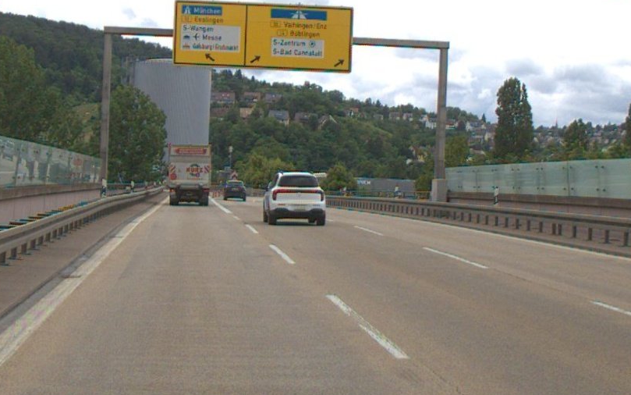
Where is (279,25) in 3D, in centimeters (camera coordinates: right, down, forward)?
(-160, -733, 5631)

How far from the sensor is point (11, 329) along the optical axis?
1251 cm

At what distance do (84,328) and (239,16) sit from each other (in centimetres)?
4434

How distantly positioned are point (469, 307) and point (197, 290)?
12.6ft

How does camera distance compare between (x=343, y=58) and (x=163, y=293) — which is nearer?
(x=163, y=293)

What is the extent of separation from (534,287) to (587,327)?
5.02m

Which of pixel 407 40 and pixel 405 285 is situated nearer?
pixel 405 285

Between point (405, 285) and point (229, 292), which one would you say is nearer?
point (229, 292)

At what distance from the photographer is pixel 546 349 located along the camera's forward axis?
12.1m

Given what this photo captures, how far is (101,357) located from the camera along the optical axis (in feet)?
35.5

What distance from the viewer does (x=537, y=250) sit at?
28.8 m

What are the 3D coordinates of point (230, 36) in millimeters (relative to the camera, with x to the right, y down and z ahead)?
(-3793, -6857, 56138)

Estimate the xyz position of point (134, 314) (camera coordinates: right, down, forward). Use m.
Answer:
(-2.05, 1.26, 14.16)

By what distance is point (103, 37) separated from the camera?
55.4 meters

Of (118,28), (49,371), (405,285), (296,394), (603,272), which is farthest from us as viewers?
(118,28)

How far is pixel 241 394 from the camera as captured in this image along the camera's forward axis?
9.14 meters

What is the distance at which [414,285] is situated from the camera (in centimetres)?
1898

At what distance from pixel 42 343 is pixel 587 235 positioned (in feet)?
84.7

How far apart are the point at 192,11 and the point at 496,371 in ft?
154

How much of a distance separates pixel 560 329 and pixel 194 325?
12.9ft

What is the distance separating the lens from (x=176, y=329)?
12.9 m

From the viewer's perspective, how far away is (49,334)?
482 inches

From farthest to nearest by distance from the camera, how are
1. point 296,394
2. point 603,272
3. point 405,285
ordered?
point 603,272 > point 405,285 > point 296,394
